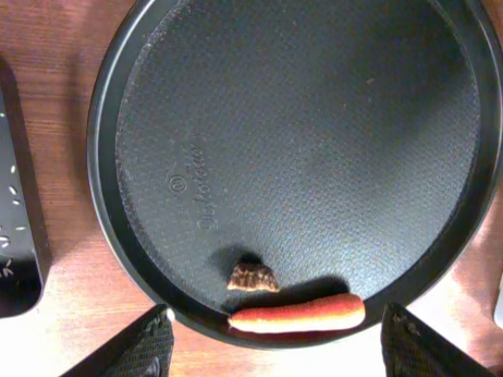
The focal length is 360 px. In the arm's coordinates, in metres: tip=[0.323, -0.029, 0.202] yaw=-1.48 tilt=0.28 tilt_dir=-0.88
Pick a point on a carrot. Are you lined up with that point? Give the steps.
Carrot: pixel (335, 312)
Going straight down, the gripper lands at: (219, 164)
Gap right in the image ≈ 0.104 m
Gap up in the image ≈ -0.146 m
Image right, in the arm's axes = (cos(yaw), sin(yaw)) = (cos(-1.48), sin(-1.48)) = (0.091, -0.996)
Image up, in the arm's axes = (-sin(yaw), cos(yaw)) = (0.996, 0.091)
Move = gap right * image right + gap up * image up = 0.104 * (0.091, -0.996) + (-0.146) * (0.996, 0.091) = (-0.136, -0.117) m
Goal = tip + move = (0.323, -0.029) + (-0.136, -0.117) = (0.187, -0.146) m
Length of the move = sqrt((-0.136)^2 + (-0.117)^2) = 0.179 m
Lined up (within 0.02 m)? 0.179 >= 0.02, so no
